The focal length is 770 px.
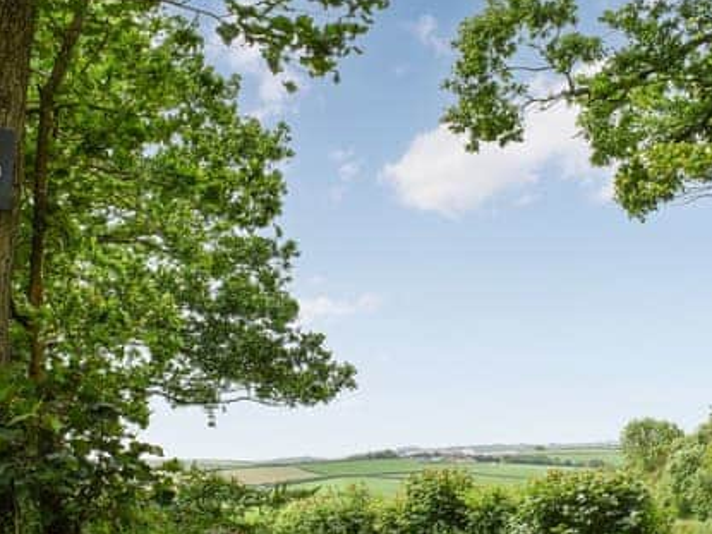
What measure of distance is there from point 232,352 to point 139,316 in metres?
6.95

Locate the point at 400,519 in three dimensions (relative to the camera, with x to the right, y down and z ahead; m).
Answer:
(1.02, 5.75, 17.45)

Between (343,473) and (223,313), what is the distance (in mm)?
8302

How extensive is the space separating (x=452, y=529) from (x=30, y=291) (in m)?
14.0

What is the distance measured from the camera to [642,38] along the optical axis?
1203 cm

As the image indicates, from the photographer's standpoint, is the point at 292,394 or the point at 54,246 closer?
the point at 54,246

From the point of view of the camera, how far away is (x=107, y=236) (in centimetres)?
934

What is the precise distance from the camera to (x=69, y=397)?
3983 millimetres

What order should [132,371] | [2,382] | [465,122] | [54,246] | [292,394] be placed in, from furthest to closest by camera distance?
[292,394], [465,122], [132,371], [54,246], [2,382]

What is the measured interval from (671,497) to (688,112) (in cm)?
4634

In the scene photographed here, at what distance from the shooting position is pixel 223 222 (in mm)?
11531

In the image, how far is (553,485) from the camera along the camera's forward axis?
1551cm

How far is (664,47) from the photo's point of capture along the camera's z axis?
474 inches

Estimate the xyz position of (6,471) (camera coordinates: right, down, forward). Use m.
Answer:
(-1.58, 0.93, 3.53)

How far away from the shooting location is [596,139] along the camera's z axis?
13402mm

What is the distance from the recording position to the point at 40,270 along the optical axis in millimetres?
4905

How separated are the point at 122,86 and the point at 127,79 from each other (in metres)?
0.51

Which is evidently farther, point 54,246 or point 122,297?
point 122,297

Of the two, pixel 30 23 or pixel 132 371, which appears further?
pixel 132 371

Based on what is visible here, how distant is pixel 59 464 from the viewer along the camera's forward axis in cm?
370

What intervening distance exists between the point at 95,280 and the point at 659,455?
221 ft

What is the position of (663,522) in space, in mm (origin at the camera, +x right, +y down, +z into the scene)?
(5925, 4931, 14588)

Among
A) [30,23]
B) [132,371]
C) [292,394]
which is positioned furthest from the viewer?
[292,394]
